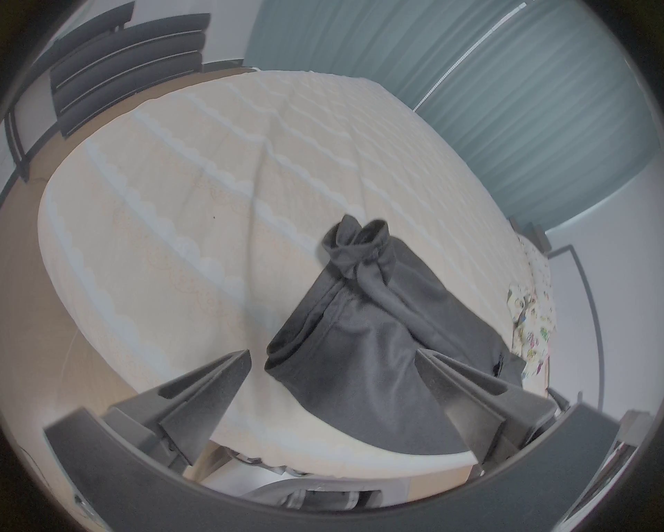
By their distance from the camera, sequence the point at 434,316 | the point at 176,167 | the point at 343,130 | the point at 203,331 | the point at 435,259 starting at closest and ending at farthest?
the point at 203,331 < the point at 176,167 < the point at 434,316 < the point at 435,259 < the point at 343,130

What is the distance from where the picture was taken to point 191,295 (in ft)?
0.36

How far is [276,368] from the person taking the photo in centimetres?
11.3

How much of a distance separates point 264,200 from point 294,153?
0.10 meters

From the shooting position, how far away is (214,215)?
0.447 feet

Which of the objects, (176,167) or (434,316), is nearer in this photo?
(176,167)

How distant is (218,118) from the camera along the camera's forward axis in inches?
6.85

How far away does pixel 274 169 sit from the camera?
185 millimetres

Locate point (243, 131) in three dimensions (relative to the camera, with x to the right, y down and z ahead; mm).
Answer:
(-114, -175, 186)

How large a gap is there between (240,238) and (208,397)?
119 millimetres

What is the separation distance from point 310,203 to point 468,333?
29.5cm

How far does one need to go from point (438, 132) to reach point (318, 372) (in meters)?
1.68

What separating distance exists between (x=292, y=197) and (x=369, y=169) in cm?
15.8

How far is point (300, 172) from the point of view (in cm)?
20.0

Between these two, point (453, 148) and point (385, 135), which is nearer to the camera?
point (385, 135)

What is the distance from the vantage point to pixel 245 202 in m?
0.15

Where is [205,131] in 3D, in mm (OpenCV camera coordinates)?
(-155, -165, 160)

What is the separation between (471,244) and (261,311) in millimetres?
474

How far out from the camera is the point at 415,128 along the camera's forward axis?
581 mm

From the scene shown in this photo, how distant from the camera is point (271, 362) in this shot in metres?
0.12

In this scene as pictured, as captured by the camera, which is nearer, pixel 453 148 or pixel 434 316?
pixel 434 316

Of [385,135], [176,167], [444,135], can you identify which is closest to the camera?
[176,167]

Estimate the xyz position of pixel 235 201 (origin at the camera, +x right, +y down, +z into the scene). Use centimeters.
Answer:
(-8.9, -6.0, 14.9)
